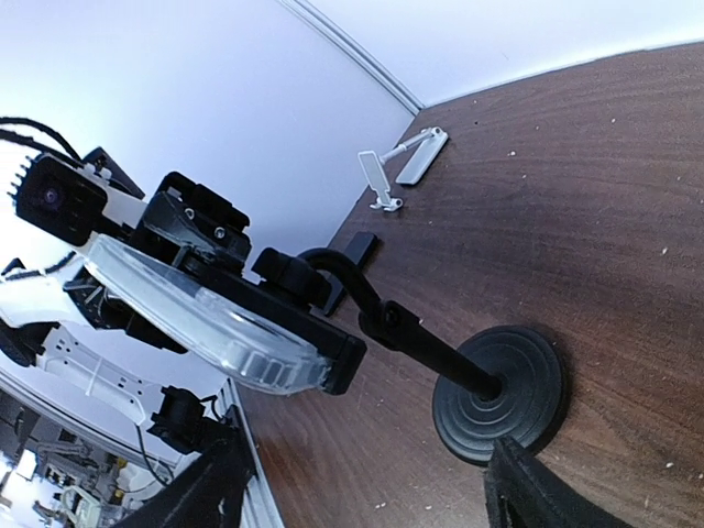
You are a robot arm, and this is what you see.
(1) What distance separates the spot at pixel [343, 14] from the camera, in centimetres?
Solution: The z-distance from the camera to the spot at pixel [343, 14] is 65.8 centimetres.
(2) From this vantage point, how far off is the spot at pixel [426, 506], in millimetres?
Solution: Measured from the camera, the spot at pixel [426, 506] is 251 millimetres away.
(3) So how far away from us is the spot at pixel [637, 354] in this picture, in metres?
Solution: The depth of the spot at pixel [637, 354] is 0.194 metres.
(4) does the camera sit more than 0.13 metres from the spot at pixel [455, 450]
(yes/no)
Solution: Yes.
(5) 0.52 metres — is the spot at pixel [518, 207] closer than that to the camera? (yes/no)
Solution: Yes.
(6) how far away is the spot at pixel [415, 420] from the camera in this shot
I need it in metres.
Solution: Measured from the camera, the spot at pixel [415, 420] is 0.319 metres away.
